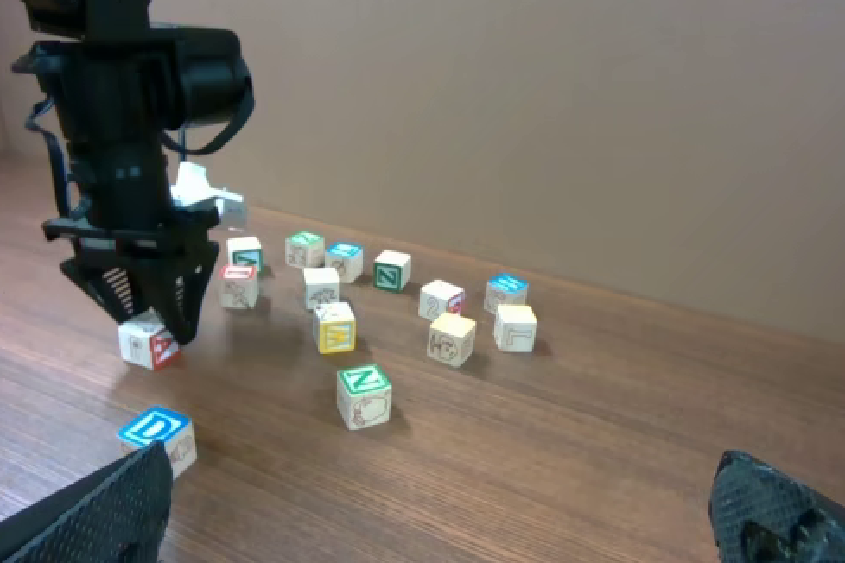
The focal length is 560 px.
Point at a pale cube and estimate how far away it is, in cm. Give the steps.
Location: (334, 316)
Edge pixels: (334, 303), (334, 353)
Span in pixels = 353 - 303 = 50 px
Physical span ≈ 4.1 cm
Distance = focal length · physical span / span in pixels = 560 · 4.1 / 50 = 45.9 cm
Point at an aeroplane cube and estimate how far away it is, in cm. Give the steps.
Location: (161, 425)
Edge pixels: (130, 422), (195, 455)
Span in pixels = √((195 - 130)² + (455 - 422)²) = 73 px
Physical span ≈ 4.2 cm
Distance = focal length · physical span / span in pixels = 560 · 4.2 / 73 = 32.2 cm
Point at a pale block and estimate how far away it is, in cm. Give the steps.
Location: (453, 330)
Edge pixels: (446, 363), (456, 314)
Span in pixels = √((456 - 446)² + (363 - 314)²) = 50 px
Physical span ≈ 4.1 cm
Distance = focal length · physical span / span in pixels = 560 · 4.1 / 50 = 45.9 cm
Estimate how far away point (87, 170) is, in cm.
35.2
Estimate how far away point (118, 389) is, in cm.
39.4
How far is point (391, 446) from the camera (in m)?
0.367
